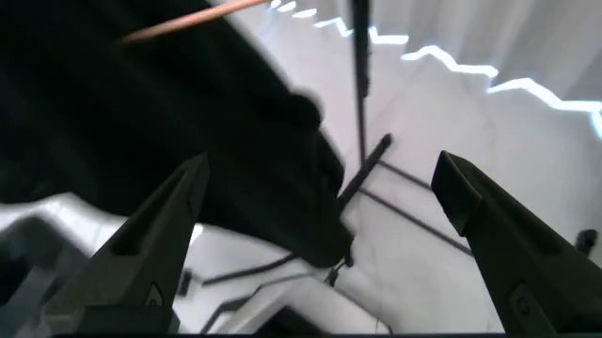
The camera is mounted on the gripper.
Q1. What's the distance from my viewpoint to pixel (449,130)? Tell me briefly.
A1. Pixel (449,130) has a depth from the camera of 1.257 meters.

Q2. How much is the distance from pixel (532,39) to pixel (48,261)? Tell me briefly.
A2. The distance from pixel (532,39) to pixel (48,261) is 1.530 meters.

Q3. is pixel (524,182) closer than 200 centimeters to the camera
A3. Yes.

